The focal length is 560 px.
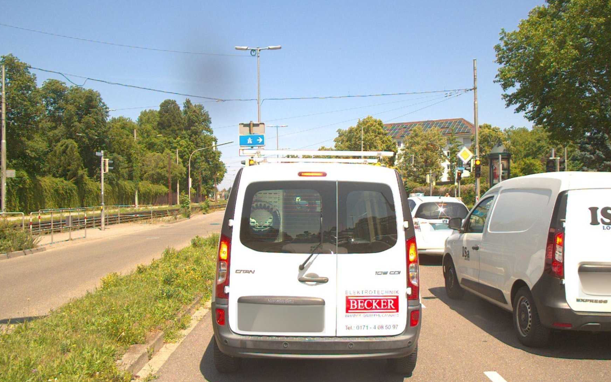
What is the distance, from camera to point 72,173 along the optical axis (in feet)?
181

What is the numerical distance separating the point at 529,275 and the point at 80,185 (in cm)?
5653

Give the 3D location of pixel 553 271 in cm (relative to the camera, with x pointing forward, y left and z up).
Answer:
(546, -241, -75)

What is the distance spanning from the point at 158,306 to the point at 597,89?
4374 cm

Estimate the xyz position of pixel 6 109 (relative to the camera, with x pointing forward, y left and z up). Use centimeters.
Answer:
(4215, 2217, 574)

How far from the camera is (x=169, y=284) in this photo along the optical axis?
8381mm

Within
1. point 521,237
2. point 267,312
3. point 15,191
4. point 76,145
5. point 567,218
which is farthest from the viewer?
point 76,145

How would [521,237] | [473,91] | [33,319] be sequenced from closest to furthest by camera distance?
[521,237]
[33,319]
[473,91]

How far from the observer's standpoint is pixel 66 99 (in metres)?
66.3

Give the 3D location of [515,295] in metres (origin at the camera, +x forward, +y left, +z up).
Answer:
(6.29, -2.36, -1.12)

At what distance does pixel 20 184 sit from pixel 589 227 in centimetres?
4555

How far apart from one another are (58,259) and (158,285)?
708cm

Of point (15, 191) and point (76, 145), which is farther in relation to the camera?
point (76, 145)

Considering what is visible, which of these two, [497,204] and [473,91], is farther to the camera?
[473,91]

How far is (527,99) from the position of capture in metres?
41.7

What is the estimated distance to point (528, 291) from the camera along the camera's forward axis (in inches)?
234

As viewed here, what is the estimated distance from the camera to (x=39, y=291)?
928 cm

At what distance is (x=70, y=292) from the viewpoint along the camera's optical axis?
358 inches

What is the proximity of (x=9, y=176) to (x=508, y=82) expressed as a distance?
3706 centimetres

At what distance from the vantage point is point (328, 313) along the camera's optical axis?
4.35 meters

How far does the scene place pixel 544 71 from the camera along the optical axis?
39164 millimetres

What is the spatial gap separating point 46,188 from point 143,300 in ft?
154

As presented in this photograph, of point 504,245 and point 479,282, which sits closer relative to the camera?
point 504,245
